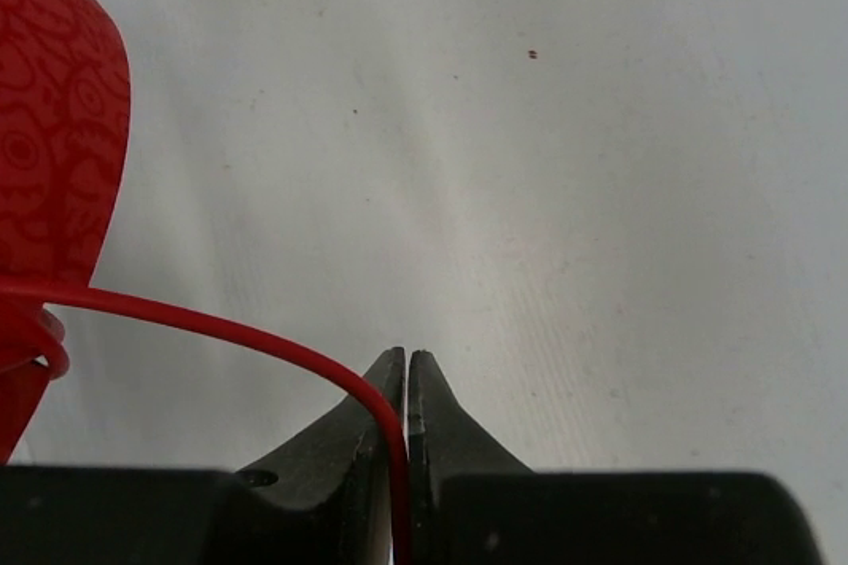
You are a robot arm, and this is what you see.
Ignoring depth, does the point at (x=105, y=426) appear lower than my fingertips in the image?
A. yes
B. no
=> A. yes
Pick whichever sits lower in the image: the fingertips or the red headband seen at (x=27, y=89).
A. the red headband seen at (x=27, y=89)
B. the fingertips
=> B. the fingertips
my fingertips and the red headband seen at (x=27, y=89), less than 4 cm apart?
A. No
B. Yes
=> A. No
